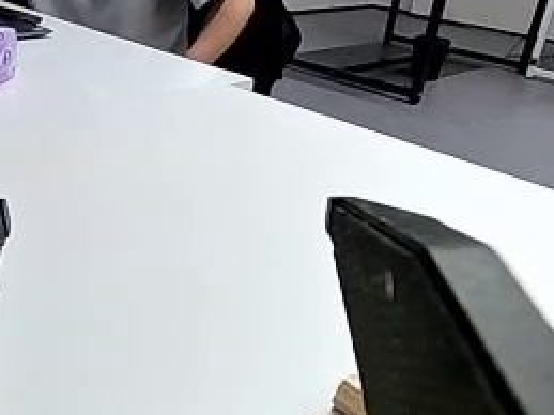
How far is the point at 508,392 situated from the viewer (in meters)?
0.061

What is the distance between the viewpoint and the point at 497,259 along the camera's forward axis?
0.075 m

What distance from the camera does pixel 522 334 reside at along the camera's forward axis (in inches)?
2.61

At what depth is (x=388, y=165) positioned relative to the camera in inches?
25.07

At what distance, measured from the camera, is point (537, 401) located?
0.060 metres

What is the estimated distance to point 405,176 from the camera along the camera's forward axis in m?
0.619

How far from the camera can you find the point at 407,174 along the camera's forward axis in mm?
619

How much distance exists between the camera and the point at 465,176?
0.639 m
